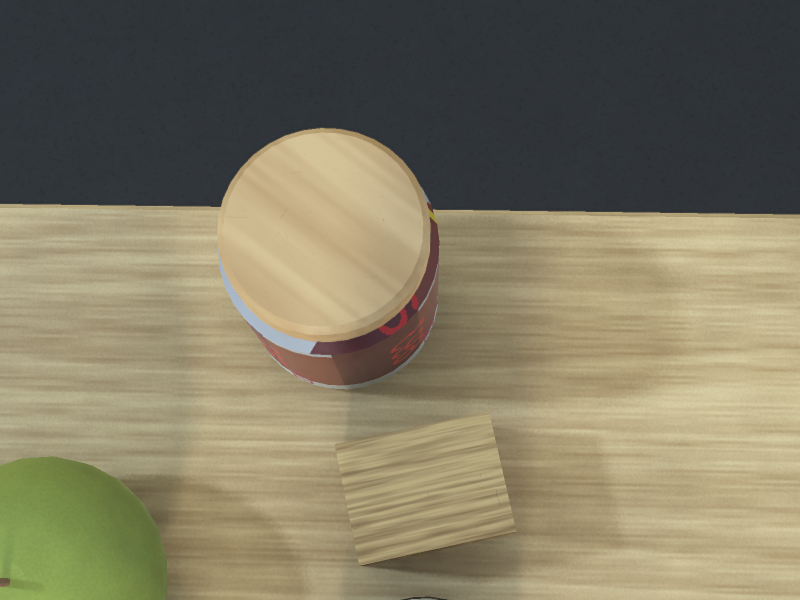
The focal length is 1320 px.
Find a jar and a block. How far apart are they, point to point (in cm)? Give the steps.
Jar: pixel (331, 256), depth ~ 36.2 cm
Block: pixel (424, 489), depth ~ 40.1 cm
Difference across the image ~ 7.4 cm
Depth difference = 40.1 - 36.2 = 3.9 cm
Distance = sqrt(difference across the image**2 + depth difference**2) = sqrt(7.4**2 + 3.9**2) = 8.4 cm
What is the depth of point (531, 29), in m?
1.122
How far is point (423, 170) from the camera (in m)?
1.099
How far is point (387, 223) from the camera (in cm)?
36.3
